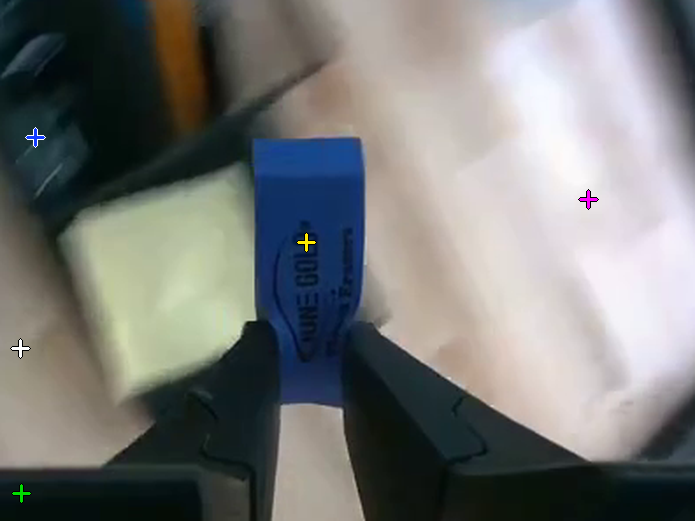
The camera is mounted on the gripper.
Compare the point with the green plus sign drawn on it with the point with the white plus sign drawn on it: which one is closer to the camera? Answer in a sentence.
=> the point with the green plus sign drawn on it
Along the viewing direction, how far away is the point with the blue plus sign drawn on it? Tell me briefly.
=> Depth: 0.217m.
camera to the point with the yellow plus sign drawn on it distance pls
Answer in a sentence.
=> I'd say 0.099m.
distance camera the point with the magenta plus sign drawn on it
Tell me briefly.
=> 0.388m.
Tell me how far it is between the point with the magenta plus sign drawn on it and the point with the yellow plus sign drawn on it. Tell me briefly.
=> About 0.332m, straight-line.
